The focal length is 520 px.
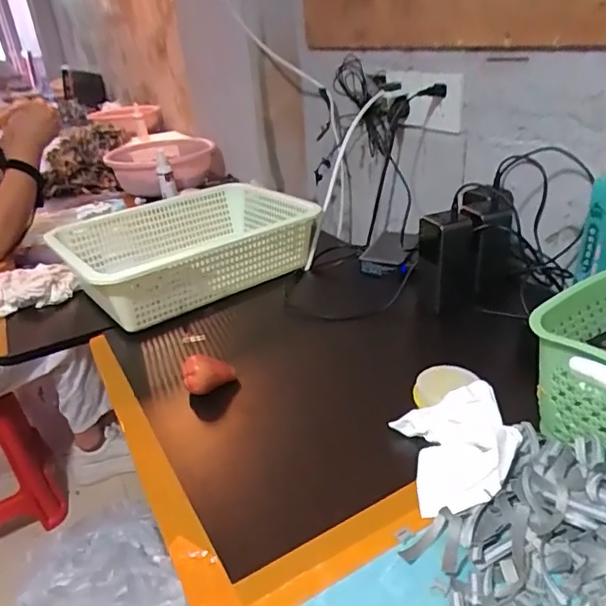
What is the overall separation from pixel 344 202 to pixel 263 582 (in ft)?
2.743

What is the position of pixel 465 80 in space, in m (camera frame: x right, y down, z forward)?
(0.219, -0.300, 0.707)

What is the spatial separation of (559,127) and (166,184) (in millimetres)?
824

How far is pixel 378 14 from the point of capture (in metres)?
0.768

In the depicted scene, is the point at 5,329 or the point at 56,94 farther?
the point at 56,94

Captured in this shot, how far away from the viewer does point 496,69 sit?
2.183ft

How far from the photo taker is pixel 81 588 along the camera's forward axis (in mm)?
1014

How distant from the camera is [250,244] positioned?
76.7 cm

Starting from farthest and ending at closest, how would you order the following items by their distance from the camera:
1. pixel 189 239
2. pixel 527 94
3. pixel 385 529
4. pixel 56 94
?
1. pixel 56 94
2. pixel 189 239
3. pixel 527 94
4. pixel 385 529

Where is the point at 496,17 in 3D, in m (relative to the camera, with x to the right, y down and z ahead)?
(0.244, -0.360, 0.660)

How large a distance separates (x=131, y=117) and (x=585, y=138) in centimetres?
134.1

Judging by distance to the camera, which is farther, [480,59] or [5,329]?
[5,329]

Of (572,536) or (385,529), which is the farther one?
(385,529)

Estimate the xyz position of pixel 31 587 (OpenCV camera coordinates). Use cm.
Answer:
(-54.2, 56.8, 104.6)

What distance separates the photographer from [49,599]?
3.322 feet

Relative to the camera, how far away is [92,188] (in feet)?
4.338

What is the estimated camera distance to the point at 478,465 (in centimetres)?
45.9

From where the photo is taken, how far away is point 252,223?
0.978 meters

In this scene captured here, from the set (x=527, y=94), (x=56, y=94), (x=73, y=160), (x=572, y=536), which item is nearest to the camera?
(x=572, y=536)

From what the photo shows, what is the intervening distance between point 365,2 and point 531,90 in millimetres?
277

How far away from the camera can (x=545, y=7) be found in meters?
0.579

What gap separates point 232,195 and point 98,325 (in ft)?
1.098

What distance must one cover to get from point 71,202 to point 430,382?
0.977 metres
